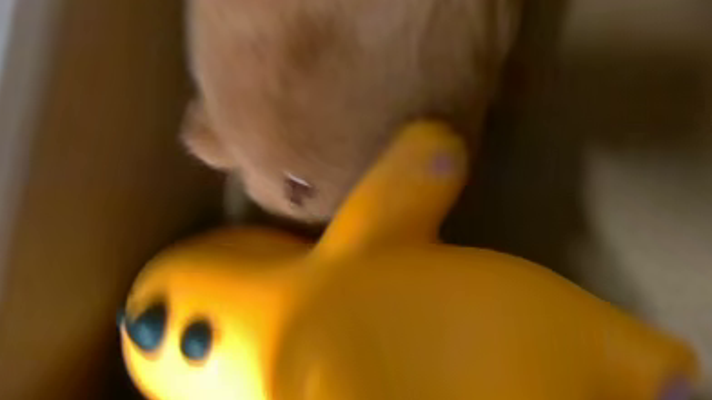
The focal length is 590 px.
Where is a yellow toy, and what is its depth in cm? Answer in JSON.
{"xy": [384, 355], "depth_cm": 9.4}
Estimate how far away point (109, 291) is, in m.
0.149
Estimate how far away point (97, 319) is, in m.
0.148
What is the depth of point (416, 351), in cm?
9.3
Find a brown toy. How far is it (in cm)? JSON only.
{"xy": [351, 42], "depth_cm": 11.9}
